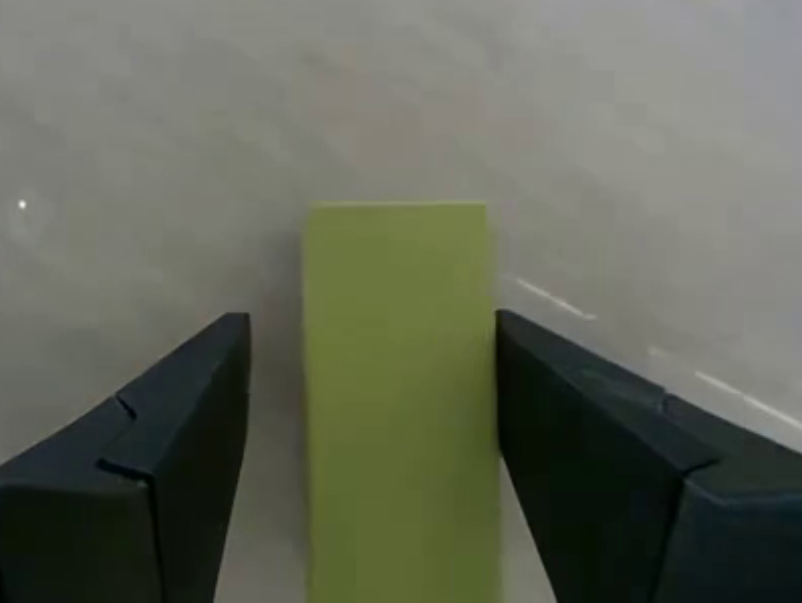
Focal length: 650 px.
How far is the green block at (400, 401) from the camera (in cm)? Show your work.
True span ≈ 2.8 cm
Edges: (306, 404), (494, 400)
Span in the image = √((494 − 306)² + (404 − 400)²) = 188 px
Depth = focal length × true span / span in the image = 650 × 2.8 / 188 = 9.7 cm
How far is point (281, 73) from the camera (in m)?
0.12
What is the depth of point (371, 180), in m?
0.12
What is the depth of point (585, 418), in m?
0.08
